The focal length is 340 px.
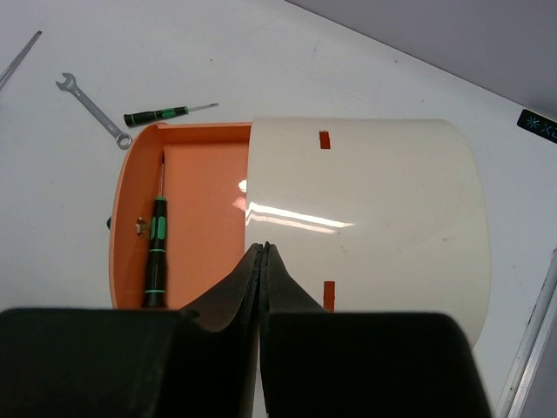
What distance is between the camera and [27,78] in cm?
57.4

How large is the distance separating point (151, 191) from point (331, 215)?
0.553ft

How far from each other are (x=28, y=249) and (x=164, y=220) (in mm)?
328

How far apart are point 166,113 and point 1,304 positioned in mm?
360

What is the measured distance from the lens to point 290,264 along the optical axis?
22.3 centimetres

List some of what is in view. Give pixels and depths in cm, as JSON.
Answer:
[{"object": "silver wrench", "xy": [91, 109], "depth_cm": 55.0}]

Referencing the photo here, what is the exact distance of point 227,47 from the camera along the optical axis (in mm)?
572

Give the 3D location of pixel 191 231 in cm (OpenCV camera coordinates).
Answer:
(-7.7, 1.5, 30.3)

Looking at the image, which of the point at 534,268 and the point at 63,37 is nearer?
the point at 534,268

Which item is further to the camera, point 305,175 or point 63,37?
point 63,37

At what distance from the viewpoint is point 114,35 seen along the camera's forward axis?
1.937ft

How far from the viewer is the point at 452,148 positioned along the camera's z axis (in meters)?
0.25

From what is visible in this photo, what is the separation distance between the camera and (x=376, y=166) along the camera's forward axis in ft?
0.78

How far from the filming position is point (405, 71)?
545 mm

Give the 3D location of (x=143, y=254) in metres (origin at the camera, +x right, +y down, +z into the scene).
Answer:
(-0.113, 0.034, 0.283)

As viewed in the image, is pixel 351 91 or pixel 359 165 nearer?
pixel 359 165

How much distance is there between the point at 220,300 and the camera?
86 mm

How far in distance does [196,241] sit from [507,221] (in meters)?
0.43
